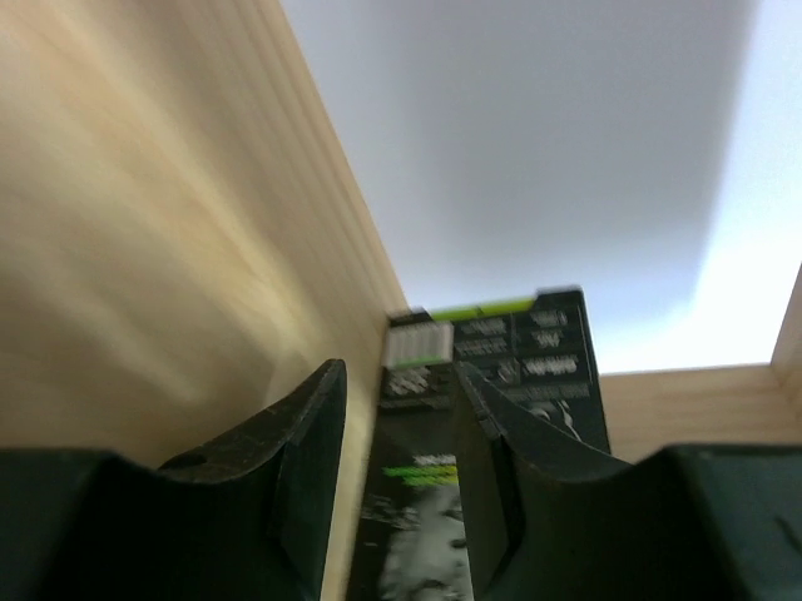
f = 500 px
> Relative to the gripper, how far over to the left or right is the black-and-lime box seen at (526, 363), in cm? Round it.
6 centimetres to the right
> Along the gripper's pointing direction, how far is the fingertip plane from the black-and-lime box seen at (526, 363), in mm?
30 millimetres
